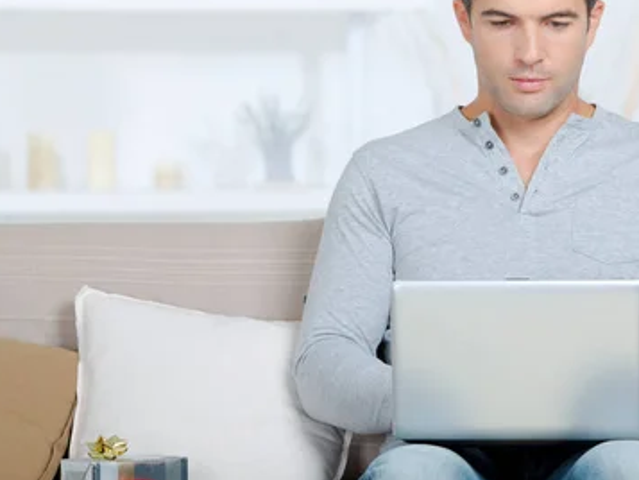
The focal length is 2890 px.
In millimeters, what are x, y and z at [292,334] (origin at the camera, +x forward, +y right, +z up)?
(3732, -35, -121)

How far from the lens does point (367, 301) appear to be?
11.4 feet

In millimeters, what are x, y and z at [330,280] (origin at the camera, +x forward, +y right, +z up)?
(3517, 13, -49)

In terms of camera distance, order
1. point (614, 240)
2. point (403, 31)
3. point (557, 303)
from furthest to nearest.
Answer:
point (403, 31), point (614, 240), point (557, 303)

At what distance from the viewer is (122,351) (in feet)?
12.0

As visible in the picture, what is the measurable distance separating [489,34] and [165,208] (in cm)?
372

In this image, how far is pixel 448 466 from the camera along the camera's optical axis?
290 cm

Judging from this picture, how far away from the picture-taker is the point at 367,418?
328 centimetres

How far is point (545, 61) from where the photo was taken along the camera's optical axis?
3.46 meters

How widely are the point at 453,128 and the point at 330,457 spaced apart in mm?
445

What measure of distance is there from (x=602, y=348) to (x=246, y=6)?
4.52 metres

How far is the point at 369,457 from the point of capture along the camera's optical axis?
379 centimetres

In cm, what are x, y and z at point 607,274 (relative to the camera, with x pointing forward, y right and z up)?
(343, 34, -4)

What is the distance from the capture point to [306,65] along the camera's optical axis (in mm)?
7647

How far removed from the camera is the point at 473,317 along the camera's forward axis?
275cm

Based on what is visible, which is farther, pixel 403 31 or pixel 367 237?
pixel 403 31

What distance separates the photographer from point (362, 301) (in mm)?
3486

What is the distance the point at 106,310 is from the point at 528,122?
1.98 ft

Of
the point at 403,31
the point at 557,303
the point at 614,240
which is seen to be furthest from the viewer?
the point at 403,31

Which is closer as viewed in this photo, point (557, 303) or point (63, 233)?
point (557, 303)

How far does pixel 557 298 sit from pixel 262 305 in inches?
46.8

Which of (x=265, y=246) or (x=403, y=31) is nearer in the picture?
(x=265, y=246)

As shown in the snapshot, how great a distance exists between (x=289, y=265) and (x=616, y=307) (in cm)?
122
